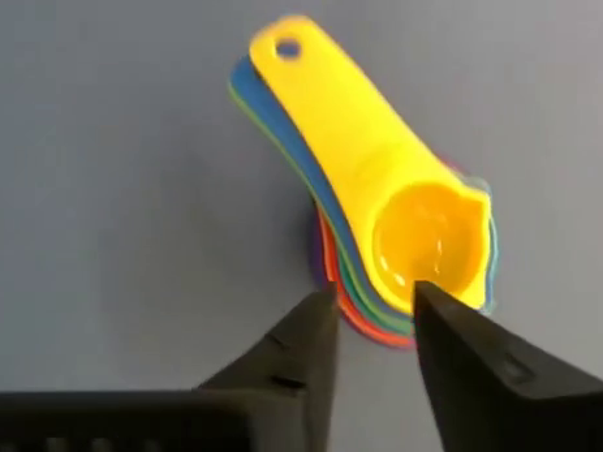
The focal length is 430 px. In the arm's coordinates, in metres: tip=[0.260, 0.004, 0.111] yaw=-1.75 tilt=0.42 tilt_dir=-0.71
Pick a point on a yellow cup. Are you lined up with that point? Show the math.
Yellow cup: pixel (420, 241)
Spot straight below the gripper: (315, 268)
Error right in the picture ≈ 0.033 m
Error up in the picture ≈ 0.016 m
Picture right, in the arm's axes = (cos(yaw), sin(yaw)) = (cos(-1.75), sin(-1.75)) = (-0.178, -0.984)
Picture up, in the arm's axes = (-sin(yaw), cos(yaw)) = (0.984, -0.178)
Move = error right · picture right + error up · picture up = 0.033 · (-0.178, -0.984) + 0.016 · (0.984, -0.178) = (0.010, -0.035) m
Target = tip + move = (0.260, 0.004) + (0.010, -0.035) = (0.270, -0.031) m
Length of the move = √(0.010² + (-0.035)²) = 0.036 m
Lined up (within 0.02 m)? 0.036 ≥ 0.02, so no
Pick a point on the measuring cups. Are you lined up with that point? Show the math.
Measuring cups: pixel (380, 222)
Spot straight below the gripper: (315, 268)
Error right in the picture ≈ 0.015 m
Error up in the picture ≈ 0.023 m
Picture right, in the arm's axes = (cos(yaw), sin(yaw)) = (cos(-1.75), sin(-1.75)) = (-0.178, -0.984)
Picture up, in the arm's axes = (-sin(yaw), cos(yaw)) = (0.984, -0.178)
Move = error right · picture right + error up · picture up = 0.015 · (-0.178, -0.984) + 0.023 · (0.984, -0.178) = (0.020, -0.019) m
Target = tip + move = (0.260, 0.004) + (0.020, -0.019) = (0.280, -0.015) m
Length of the move = √(0.020² + (-0.019)²) = 0.028 m
Lined up (within 0.02 m)? 0.028 ≥ 0.02, so no
